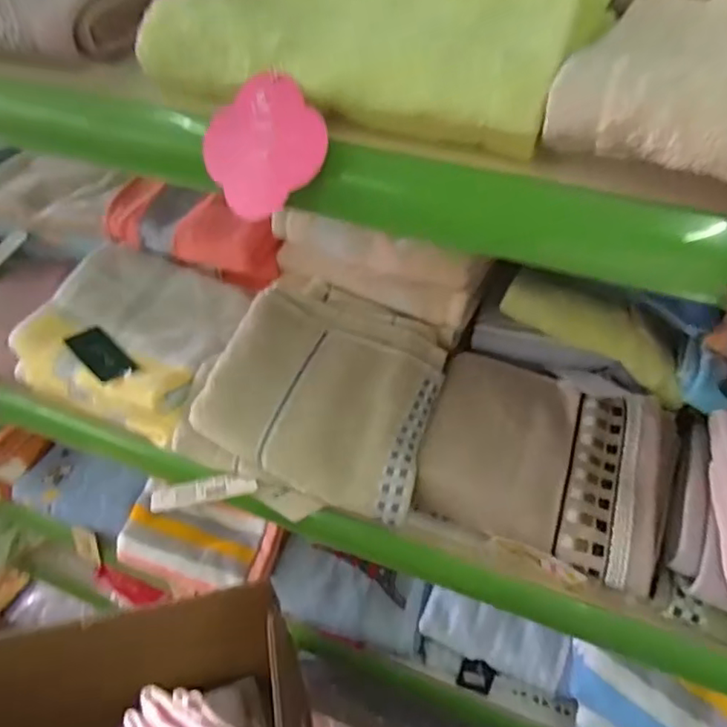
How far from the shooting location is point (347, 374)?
1.625 feet

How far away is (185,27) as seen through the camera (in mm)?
259

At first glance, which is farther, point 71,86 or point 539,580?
point 539,580

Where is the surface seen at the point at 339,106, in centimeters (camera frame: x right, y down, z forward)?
(-1.0, -10.5, 24.3)

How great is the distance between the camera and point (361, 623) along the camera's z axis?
2.287 ft

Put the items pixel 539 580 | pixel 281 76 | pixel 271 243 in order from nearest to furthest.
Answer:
pixel 281 76, pixel 539 580, pixel 271 243

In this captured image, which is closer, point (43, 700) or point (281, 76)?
point (281, 76)

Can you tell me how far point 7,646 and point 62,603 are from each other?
16.91 inches

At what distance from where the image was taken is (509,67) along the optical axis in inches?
8.93

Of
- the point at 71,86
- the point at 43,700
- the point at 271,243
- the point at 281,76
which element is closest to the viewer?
the point at 281,76

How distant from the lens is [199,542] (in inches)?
28.85

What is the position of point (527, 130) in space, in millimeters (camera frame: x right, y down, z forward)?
(62, -88, 225)

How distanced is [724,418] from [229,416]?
38.6 centimetres

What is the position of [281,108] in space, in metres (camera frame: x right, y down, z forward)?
(-0.034, -0.107, 0.250)

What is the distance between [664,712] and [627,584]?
0.22 m

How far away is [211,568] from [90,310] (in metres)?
0.35

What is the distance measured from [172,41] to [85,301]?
37.4cm

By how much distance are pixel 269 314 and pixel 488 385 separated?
0.20 metres

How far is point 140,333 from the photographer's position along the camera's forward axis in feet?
1.81

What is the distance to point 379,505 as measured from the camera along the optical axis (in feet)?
1.47

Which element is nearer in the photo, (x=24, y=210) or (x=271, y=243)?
(x=271, y=243)

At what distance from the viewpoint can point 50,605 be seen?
1296 millimetres

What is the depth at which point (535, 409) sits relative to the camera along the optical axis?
1.616ft
